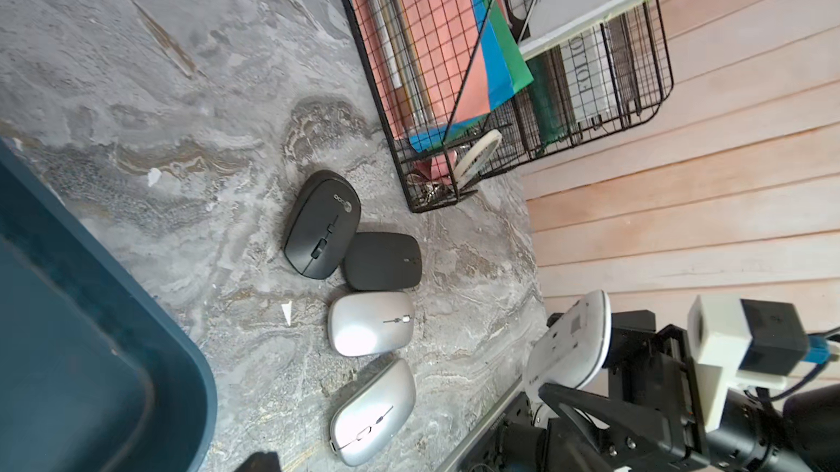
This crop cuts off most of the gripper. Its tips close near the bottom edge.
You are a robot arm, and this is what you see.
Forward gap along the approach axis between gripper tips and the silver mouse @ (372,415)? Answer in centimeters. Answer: 17.7
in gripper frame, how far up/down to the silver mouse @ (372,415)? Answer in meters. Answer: 0.189 down
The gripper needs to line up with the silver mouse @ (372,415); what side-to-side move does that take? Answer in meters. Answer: 0.043 to the left
